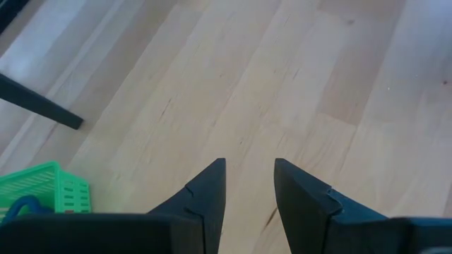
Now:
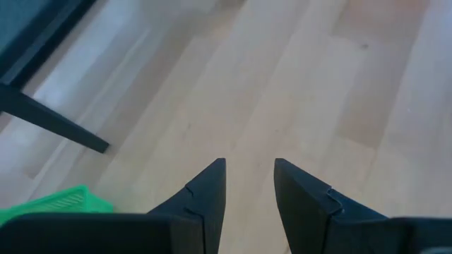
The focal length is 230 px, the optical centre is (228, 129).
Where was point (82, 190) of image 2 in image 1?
[53, 167]
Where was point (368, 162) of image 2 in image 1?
[348, 139]
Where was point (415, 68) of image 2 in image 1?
[398, 46]
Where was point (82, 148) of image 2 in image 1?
[53, 123]
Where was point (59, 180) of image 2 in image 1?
[29, 157]
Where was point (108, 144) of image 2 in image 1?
[82, 120]
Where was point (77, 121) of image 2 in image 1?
[47, 95]
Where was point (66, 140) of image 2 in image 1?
[34, 114]
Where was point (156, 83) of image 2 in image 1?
[133, 55]
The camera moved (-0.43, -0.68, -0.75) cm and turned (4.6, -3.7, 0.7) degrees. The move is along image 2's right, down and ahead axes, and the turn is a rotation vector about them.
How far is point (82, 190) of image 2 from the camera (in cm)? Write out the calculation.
Match in image 1: (53, 167)
Lens distortion: small
With the camera's turn undone = (53, 167) rotated by (-4.6, 3.7, -0.7) degrees = (73, 186)
Disparity in x = 73 - 82 = -9 px, too small to triangulate
Estimated depth ≈ 22.7 cm
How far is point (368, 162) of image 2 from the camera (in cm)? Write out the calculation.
Match in image 1: (348, 139)
Lens distortion: small
With the camera's turn undone = (348, 139) rotated by (-4.6, 3.7, -0.7) degrees = (369, 157)
Disparity in y = 157 - 162 = -5 px, too small to triangulate
Estimated depth ≈ 23.6 cm
